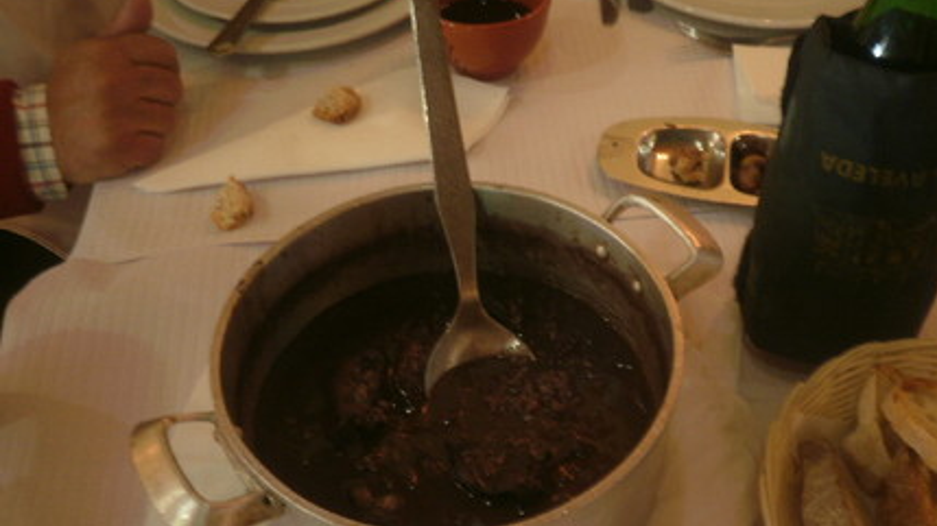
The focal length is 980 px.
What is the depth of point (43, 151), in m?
0.611
